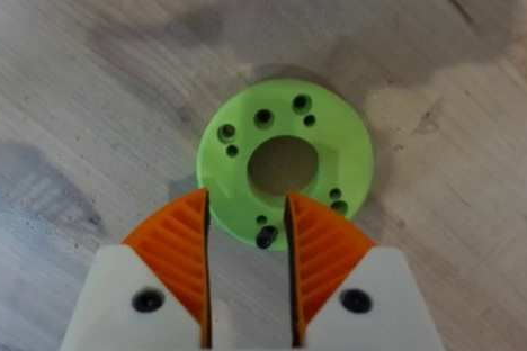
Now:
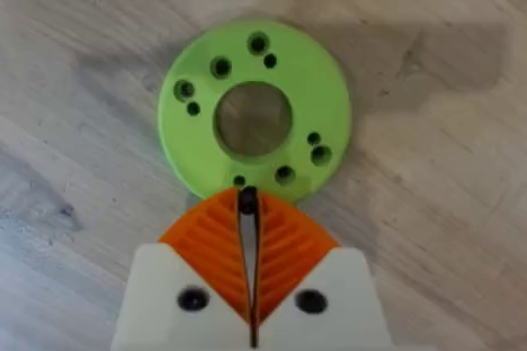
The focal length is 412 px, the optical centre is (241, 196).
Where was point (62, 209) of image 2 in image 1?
[90, 217]
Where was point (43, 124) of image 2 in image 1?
[81, 140]
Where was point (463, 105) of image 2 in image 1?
[469, 165]
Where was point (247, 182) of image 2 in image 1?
[268, 222]
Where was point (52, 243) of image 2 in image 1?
[77, 246]
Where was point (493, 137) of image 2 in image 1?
[492, 196]
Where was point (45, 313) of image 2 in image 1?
[64, 307]
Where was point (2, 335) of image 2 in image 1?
[22, 322]
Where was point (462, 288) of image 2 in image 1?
[445, 323]
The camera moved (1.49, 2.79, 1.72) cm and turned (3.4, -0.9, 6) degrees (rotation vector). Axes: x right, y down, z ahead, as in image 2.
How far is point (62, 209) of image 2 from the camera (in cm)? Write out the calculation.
Same point in image 1: (90, 217)
Lens distortion: small
Corrected for the turn = (90, 217) rotated by (-3.4, 0.9, -6) degrees = (101, 257)
Disparity in y = 257 - 209 = 48 px
Pixels from centre = 257 - 196 = 61 px
Depth = (focal length * move down - pixels from centre * move ahead) / disparity = (412 * 2.79 - 61 * 1.72) / 48 = (1149.48 - 104.92) / 48 = 1044.56 / 48 = 21.8 cm
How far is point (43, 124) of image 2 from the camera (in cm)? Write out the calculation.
Same point in image 1: (81, 140)
Lens distortion: small
Corrected for the turn = (81, 140) rotated by (-3.4, 0.9, -6) degrees = (86, 181)
Disparity in y = 181 - 124 = 57 px
Pixels from centre = 181 - 196 = -15 px
Depth = (focal length * move down - pixels from centre * move ahead) / disparity = (412 * 2.79 - (-15) * 1.72) / 57 = (1149.48 - (-25.8)) / 57 = 1175.28 / 57 = 20.6 cm
